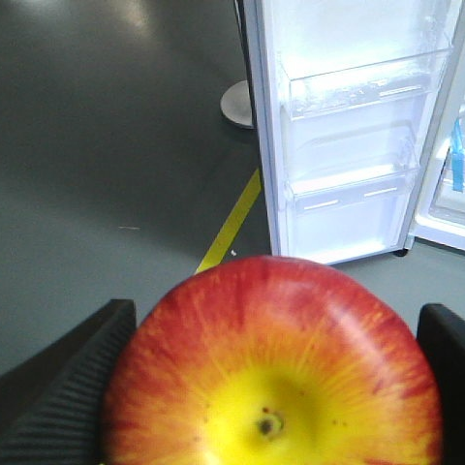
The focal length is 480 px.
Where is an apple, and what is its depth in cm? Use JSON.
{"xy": [268, 360], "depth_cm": 9.2}
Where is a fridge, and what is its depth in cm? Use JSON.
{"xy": [430, 120], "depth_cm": 95.7}
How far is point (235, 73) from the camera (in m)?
1.985
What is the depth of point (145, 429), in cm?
8.7
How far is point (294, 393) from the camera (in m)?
0.093
